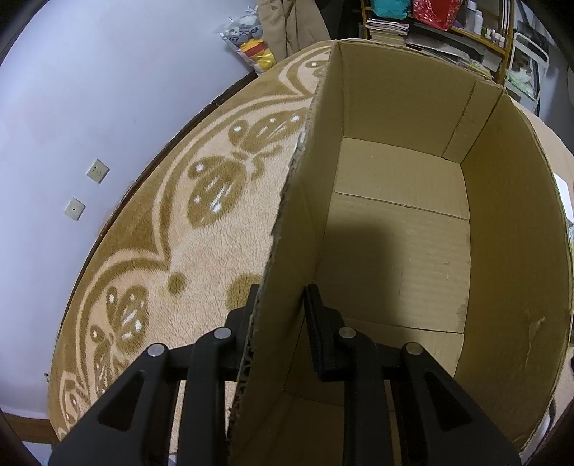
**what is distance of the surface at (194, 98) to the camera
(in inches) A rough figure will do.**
34 in.

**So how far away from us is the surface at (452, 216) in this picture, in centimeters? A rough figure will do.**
I'd estimate 16 cm.

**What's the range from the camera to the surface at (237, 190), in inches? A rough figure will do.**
The surface at (237, 190) sits about 9 in away.

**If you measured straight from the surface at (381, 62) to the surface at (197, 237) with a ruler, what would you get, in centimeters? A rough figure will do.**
The distance is about 23 cm.

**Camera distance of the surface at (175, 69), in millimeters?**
About 696 mm from the camera.

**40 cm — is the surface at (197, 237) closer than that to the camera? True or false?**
true

